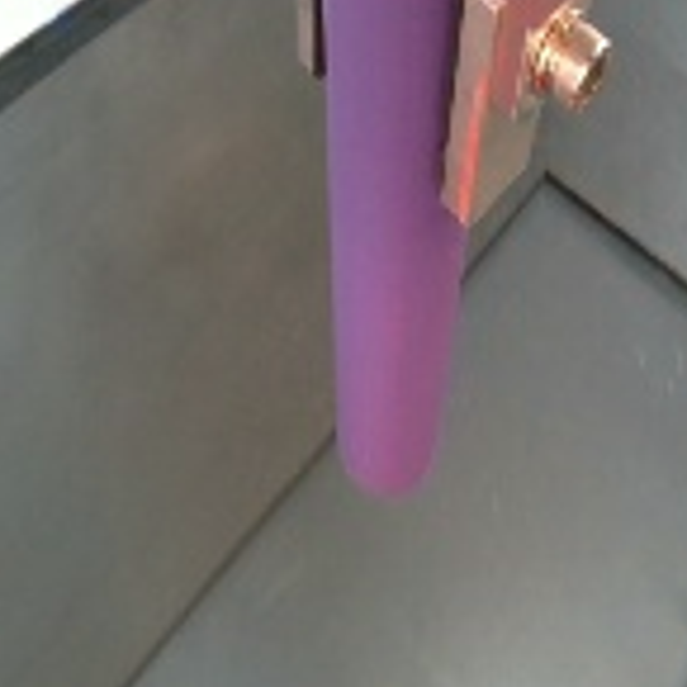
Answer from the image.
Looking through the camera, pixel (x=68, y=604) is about 36.7 centimetres away.
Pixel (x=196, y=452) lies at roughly 39.7 centimetres from the camera.
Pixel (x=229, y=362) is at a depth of 40.3 centimetres.
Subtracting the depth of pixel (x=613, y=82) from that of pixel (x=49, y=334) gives -13.9 centimetres.
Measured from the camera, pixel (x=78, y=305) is 36.2 centimetres away.
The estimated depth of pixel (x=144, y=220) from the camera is 37.6 centimetres.
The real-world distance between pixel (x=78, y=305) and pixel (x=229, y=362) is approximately 8.2 centimetres.
